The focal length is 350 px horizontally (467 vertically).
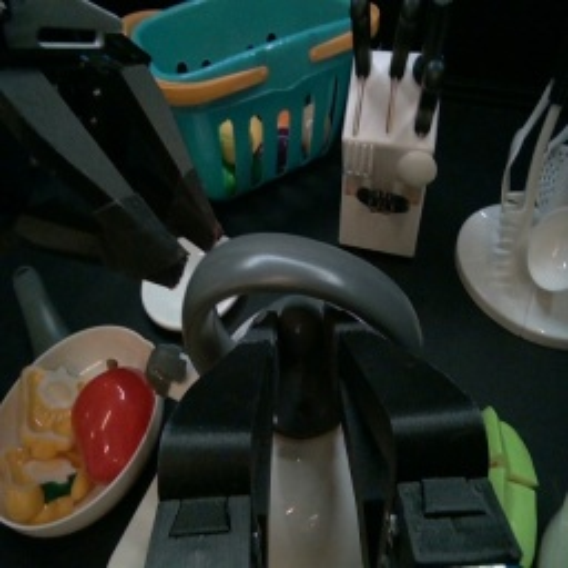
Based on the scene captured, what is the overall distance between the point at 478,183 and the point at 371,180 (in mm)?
168

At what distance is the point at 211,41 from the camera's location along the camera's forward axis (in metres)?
0.511

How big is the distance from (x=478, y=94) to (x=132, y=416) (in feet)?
1.777

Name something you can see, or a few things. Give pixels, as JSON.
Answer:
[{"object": "curved grey handle", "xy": [289, 285]}]

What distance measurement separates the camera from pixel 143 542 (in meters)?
0.172

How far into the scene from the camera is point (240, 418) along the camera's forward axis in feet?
0.251

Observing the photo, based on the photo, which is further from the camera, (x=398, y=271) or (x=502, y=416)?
(x=398, y=271)

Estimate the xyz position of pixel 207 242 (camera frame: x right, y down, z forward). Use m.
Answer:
(-0.040, -0.015, 0.178)

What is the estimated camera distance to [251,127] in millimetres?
394

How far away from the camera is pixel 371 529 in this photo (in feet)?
0.327

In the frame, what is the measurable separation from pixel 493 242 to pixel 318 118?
8.69 inches

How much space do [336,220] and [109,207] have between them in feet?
0.885

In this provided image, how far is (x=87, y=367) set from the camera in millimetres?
285

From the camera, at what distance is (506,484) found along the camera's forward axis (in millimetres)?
178

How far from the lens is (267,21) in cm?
53.0

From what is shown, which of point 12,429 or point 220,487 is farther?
point 12,429

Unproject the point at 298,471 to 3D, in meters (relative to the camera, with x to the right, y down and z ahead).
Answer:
(0.005, 0.061, 0.150)

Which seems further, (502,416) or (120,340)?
(120,340)
